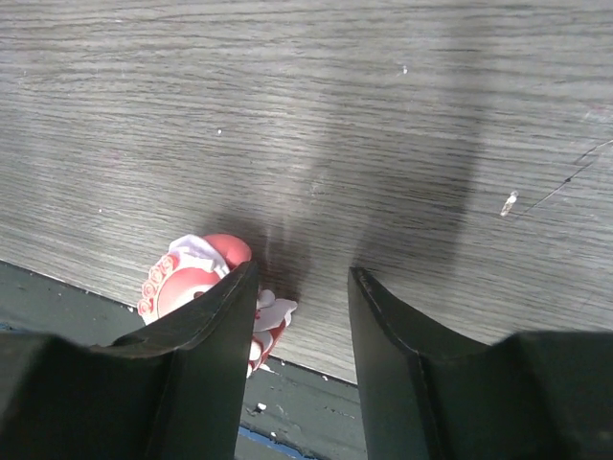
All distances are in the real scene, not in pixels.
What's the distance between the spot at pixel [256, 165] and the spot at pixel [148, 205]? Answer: Approximately 6.7 centimeters.
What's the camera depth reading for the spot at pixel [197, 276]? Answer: Approximately 14.1 centimeters.
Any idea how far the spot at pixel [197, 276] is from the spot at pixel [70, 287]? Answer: Approximately 14.7 centimeters.
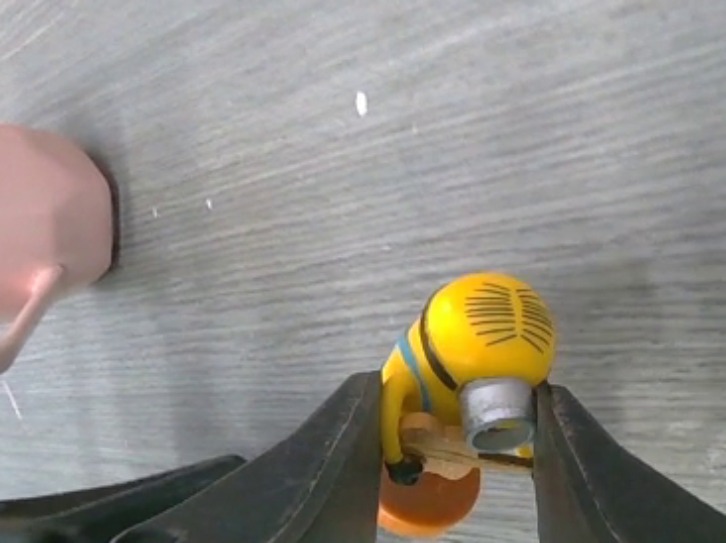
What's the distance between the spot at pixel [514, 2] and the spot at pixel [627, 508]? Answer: Approximately 14.2 centimeters.
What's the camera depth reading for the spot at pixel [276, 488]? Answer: Approximately 9.3 centimeters.
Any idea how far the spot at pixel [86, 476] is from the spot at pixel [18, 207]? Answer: Approximately 13.9 centimeters.
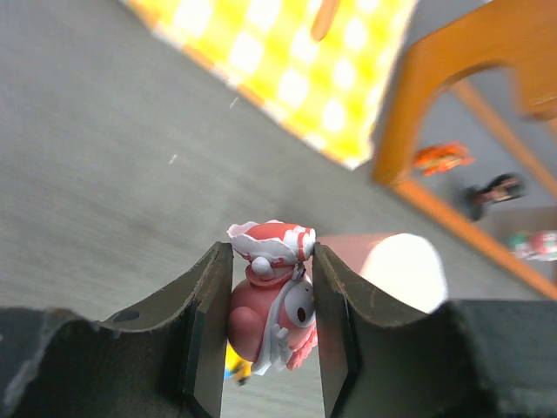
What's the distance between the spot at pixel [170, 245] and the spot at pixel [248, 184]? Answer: Approximately 8.0 centimeters.
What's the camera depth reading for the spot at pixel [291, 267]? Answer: Approximately 13.7 centimeters.
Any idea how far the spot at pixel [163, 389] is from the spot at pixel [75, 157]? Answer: Approximately 20.3 centimeters.
